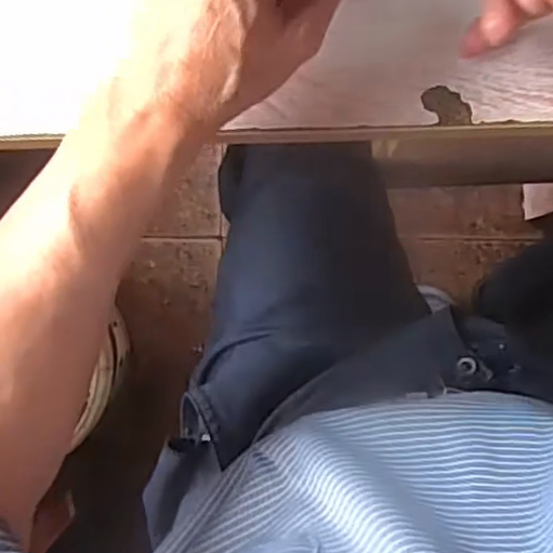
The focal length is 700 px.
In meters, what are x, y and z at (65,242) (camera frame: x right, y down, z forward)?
(-0.090, -0.015, 0.294)

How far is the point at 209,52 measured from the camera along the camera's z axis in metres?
0.27

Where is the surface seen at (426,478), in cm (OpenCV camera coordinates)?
(7.0, 9.4, 33.7)

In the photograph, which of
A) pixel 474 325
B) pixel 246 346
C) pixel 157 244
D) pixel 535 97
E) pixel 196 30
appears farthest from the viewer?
pixel 157 244

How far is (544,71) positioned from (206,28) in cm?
18.8

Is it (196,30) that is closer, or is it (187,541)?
(196,30)

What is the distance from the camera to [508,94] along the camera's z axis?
357mm

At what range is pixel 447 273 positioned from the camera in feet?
3.67

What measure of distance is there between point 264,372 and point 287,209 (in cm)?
14.8

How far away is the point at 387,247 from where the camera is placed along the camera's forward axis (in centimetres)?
59.5

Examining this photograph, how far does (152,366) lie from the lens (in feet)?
3.62

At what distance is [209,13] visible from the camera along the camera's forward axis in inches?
10.42

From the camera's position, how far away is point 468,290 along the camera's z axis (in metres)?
1.12

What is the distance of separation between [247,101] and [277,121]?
68mm

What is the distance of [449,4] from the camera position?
14.06 inches

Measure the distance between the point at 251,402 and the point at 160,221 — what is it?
66.4 centimetres

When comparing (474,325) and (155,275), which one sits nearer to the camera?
(474,325)

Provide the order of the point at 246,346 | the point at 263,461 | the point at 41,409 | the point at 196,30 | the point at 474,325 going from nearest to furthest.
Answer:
the point at 196,30 < the point at 41,409 < the point at 263,461 < the point at 474,325 < the point at 246,346

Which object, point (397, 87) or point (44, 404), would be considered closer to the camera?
point (44, 404)

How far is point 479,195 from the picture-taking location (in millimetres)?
1107

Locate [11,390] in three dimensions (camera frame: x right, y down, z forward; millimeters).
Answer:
(-114, 48, 302)

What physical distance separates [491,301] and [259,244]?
49.4cm

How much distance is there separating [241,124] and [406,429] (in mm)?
177
